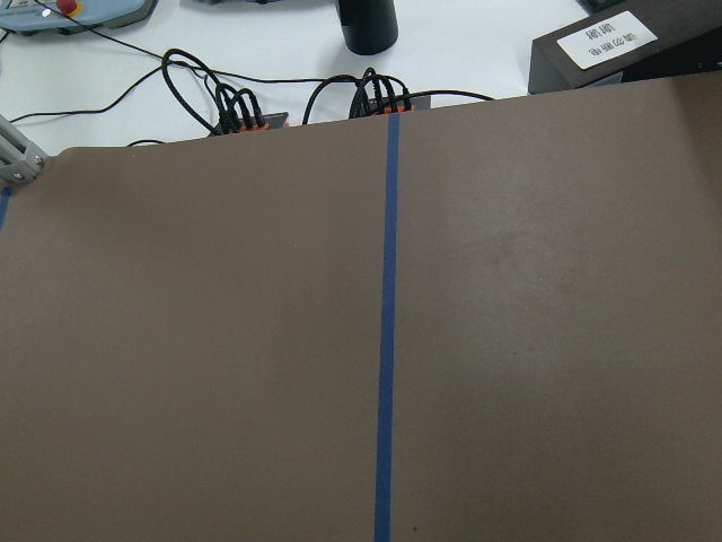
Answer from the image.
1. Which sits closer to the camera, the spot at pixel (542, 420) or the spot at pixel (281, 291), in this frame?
the spot at pixel (542, 420)
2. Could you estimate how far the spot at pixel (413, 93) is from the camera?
62.6 cm
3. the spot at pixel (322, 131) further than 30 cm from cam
yes
